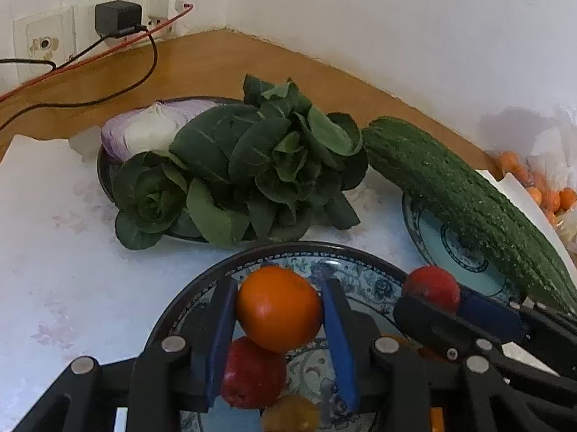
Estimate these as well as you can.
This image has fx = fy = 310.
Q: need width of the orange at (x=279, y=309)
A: 3.1 cm
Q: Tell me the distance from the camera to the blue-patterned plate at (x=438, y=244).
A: 22.5 cm
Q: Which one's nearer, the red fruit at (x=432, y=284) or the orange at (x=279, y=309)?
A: the orange
